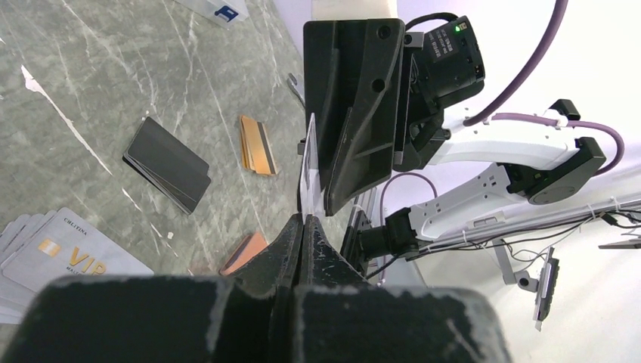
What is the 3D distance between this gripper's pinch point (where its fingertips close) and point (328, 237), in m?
0.464

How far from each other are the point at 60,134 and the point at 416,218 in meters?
0.539

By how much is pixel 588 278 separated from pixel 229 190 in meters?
1.331

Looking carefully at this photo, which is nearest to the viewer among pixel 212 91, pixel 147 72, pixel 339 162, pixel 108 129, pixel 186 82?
pixel 339 162

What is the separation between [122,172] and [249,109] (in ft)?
0.826

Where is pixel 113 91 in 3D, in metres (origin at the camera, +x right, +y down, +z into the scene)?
(-0.198, -0.089, 0.310)

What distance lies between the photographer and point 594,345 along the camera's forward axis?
127.3cm

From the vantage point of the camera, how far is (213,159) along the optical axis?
1.320 ft

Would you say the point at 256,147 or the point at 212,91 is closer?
the point at 212,91

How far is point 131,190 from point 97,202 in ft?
0.107

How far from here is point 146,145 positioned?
1.034 feet

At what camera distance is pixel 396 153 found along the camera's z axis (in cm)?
23.2

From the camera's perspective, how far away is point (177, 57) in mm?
404

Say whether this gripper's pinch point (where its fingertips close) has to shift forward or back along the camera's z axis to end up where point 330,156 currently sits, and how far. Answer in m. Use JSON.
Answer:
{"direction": "forward", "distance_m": 0.048}

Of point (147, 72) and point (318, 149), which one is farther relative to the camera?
point (147, 72)

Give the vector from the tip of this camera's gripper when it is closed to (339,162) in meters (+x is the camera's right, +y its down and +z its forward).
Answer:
(0.016, -0.028, 0.026)

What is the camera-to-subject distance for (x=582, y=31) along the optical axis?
2.126 feet

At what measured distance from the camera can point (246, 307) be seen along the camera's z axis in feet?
0.134

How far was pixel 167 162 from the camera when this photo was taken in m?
0.332

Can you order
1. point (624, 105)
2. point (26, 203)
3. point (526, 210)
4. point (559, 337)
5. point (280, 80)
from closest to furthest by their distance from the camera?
point (26, 203) < point (280, 80) < point (624, 105) < point (526, 210) < point (559, 337)

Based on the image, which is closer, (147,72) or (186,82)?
(147,72)

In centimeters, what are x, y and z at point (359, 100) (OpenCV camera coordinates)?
(2.3, -4.7, 18.8)

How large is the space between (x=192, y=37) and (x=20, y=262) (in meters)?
0.346

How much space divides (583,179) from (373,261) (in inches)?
16.36

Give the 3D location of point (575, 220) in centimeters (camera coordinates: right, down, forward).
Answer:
(60.9, 8.8, 76.8)

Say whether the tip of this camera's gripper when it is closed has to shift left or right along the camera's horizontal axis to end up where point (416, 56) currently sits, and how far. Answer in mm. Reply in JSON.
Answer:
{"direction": "right", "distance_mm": 87}

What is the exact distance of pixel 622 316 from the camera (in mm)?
1183
